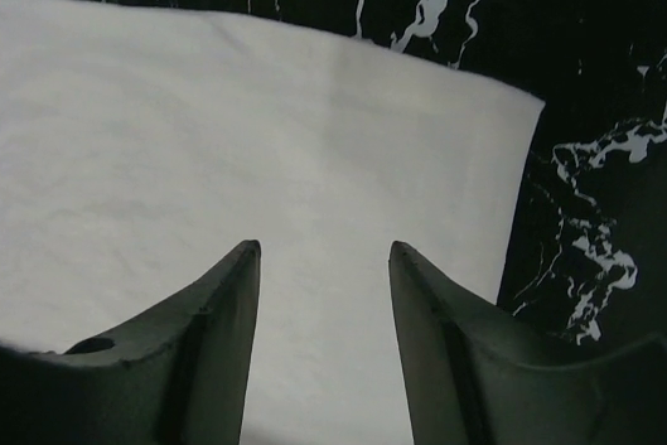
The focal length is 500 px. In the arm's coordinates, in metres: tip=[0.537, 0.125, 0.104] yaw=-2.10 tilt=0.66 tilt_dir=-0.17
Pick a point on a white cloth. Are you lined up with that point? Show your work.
White cloth: pixel (106, 146)
Spot straight below the gripper: (374, 179)
Offset right in the image ≈ -0.146 m
Offset up in the image ≈ 0.010 m
Image right, in the arm's axes = (cos(yaw), sin(yaw)) = (cos(-2.10), sin(-2.10)) = (-0.505, -0.863)
Image up, in the arm's axes = (-sin(yaw), cos(yaw)) = (0.863, -0.505)
Move = offset right * image right + offset up * image up = -0.146 * (-0.505, -0.863) + 0.010 * (0.863, -0.505) = (0.082, 0.121) m
New position = tip + move = (0.537, 0.125) + (0.082, 0.121) = (0.619, 0.246) m
Length of the move = sqrt(0.082^2 + 0.121^2) = 0.146 m
Lined up (within 0.02 m)? 0.146 >= 0.02, so no
